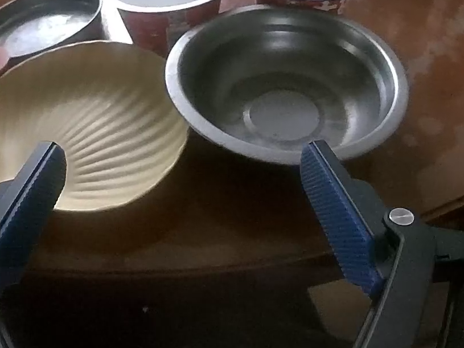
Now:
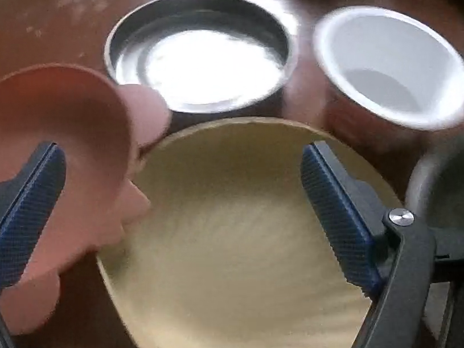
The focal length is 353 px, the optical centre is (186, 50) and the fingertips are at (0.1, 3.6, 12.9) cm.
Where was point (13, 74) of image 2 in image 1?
out of view
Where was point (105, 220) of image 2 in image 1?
out of view
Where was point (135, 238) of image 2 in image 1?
out of view
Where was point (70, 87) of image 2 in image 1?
out of view
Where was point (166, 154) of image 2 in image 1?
[9, 78]
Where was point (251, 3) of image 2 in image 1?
out of view
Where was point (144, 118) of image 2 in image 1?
out of view
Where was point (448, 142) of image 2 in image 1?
[212, 18]
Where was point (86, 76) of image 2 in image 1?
out of view
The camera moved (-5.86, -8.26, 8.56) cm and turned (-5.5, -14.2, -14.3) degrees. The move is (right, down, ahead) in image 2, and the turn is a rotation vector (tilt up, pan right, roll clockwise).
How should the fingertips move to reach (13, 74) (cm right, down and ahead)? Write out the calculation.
Same point in image 1: out of view, so can't triangulate
Depth ≈ 22.3 cm
Right of the camera ≈ -12.0 cm
Down from the camera ≈ 1.7 cm
From the fingertips = (right, down, depth) - fingertips = (-12.0, 1.7, 22.3) - (0.1, 3.6, 12.9) = (-12.1, -1.9, 9.4) cm
Would the fingertips close on that exact spot? no
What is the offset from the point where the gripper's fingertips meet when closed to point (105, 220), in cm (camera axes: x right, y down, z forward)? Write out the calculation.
Same point in image 1: out of view, so can't triangulate
Depth ≈ 14.4 cm
Right of the camera ≈ -3.7 cm
Down from the camera ≈ 7.7 cm
From the fingertips = (right, down, depth) - fingertips = (-3.7, 7.7, 14.4) - (0.1, 3.6, 12.9) = (-3.8, 4.1, 1.5) cm
Would the fingertips close on that exact spot? no
